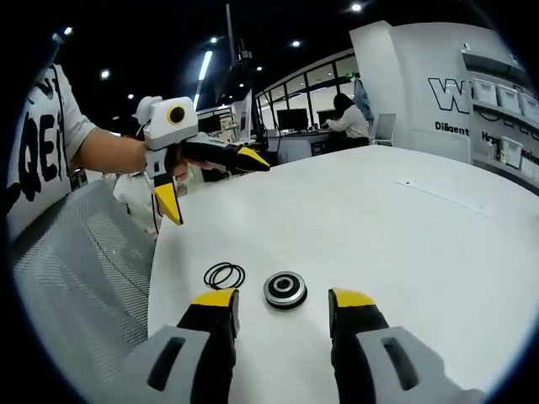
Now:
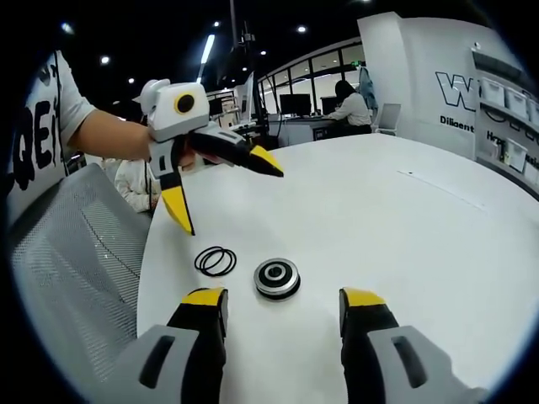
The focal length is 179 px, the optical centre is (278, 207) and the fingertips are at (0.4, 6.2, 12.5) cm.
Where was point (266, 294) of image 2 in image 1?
[275, 304]
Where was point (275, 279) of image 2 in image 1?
[284, 291]
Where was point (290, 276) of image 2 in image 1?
[297, 288]
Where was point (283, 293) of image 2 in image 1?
[291, 303]
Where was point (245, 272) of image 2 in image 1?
[254, 284]
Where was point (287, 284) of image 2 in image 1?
[295, 295]
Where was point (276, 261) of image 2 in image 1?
[284, 274]
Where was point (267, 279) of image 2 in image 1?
[276, 291]
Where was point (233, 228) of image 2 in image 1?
[238, 244]
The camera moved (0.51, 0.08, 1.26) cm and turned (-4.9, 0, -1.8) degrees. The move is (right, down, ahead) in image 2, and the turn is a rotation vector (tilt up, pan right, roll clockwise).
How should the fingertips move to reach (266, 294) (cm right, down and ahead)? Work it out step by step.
Match in image 1: (275, 304)
Lens distortion: small
Corrected for the turn = (275, 304) rotated by (4.9, 0, 1.8) degrees = (272, 285)
Parallax in y = 285 - 294 = -9 px, too small to triangulate
Depth ≈ 15.0 cm
Right of the camera ≈ -1.1 cm
Down from the camera ≈ 8.0 cm
From the fingertips = (right, down, depth) - fingertips = (-1.1, 8.0, 15.0) - (0.4, 6.2, 12.5) = (-1.5, 1.8, 2.5) cm
Between the fingers? no
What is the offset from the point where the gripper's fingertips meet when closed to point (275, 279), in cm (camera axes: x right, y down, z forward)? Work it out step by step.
Match in image 1: (284, 291)
Lens distortion: small
Corrected for the turn = (284, 291) rotated by (4.9, 0, 1.8) degrees = (281, 273)
Parallax in x = 281 - 275 = 6 px, too small to triangulate
Depth ≈ 15.4 cm
Right of the camera ≈ -0.2 cm
Down from the camera ≈ 6.7 cm
From the fingertips = (right, down, depth) - fingertips = (-0.2, 6.7, 15.4) - (0.4, 6.2, 12.5) = (-0.6, 0.5, 2.9) cm
Between the fingers? no
